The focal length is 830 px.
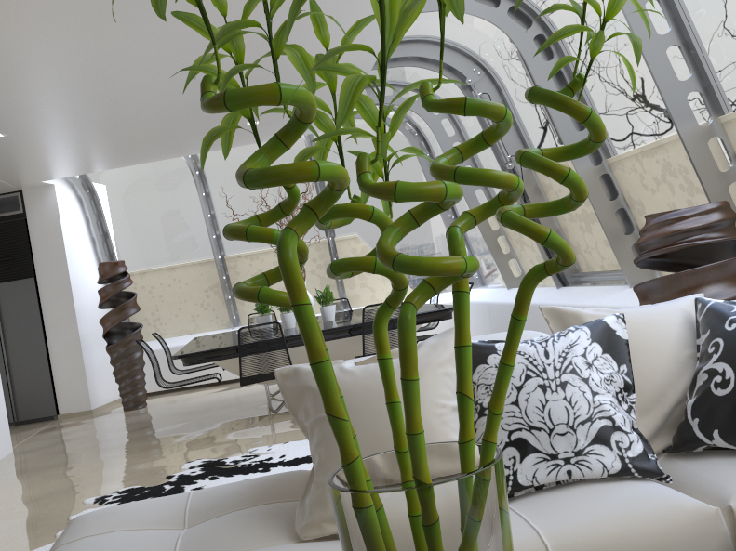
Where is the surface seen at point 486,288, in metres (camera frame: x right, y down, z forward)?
(1.51, 0.17, 10.48)

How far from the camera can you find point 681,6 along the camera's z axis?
4.73 m

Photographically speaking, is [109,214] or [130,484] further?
[109,214]

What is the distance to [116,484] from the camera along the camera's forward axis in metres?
5.83

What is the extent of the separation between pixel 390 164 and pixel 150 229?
3408 mm

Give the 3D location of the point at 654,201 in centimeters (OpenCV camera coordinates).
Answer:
(207, -54, 590)

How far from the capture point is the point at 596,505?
2088 millimetres

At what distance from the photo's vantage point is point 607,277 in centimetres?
706

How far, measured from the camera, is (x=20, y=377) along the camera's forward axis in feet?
34.3

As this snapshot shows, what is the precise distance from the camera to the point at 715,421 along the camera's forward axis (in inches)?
90.5

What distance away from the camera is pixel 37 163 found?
29.1ft

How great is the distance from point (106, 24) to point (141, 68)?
102 cm

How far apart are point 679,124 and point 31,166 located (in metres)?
6.93

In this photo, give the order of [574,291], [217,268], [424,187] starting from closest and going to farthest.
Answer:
[424,187]
[574,291]
[217,268]

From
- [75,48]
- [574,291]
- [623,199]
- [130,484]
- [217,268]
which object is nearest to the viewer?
[75,48]

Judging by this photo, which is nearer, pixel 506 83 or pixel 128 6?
pixel 128 6

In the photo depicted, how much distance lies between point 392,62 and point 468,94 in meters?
0.78

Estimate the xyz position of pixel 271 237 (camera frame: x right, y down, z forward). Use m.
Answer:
(-0.12, -0.05, 1.00)

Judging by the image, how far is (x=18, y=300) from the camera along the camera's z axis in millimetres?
10452

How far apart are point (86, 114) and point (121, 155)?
211 centimetres

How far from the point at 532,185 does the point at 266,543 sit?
19.6ft

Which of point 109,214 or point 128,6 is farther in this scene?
point 109,214

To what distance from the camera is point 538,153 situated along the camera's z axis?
0.88m
